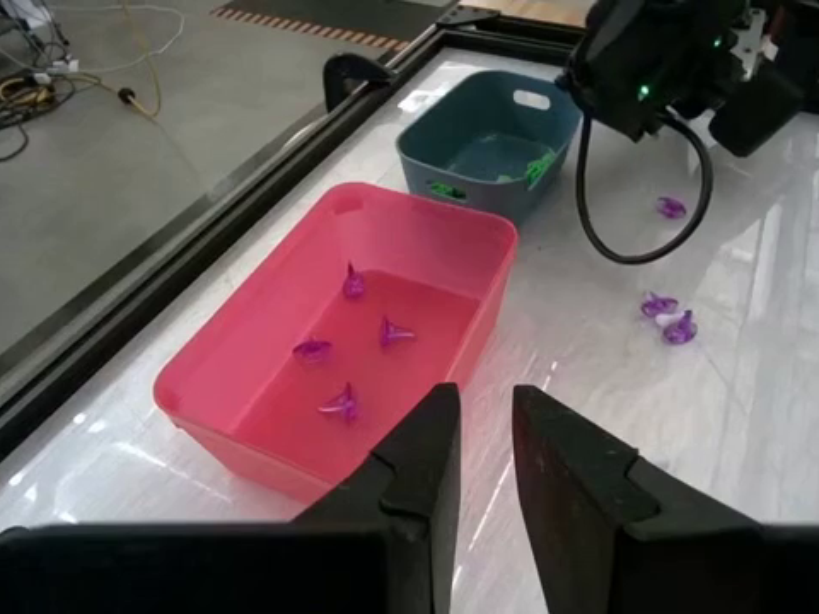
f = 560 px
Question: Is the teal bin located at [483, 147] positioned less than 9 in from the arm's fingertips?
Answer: No

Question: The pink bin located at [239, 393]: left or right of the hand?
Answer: left

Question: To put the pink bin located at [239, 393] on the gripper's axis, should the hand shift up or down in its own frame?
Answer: down

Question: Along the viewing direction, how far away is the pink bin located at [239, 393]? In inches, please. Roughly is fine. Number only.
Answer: 12

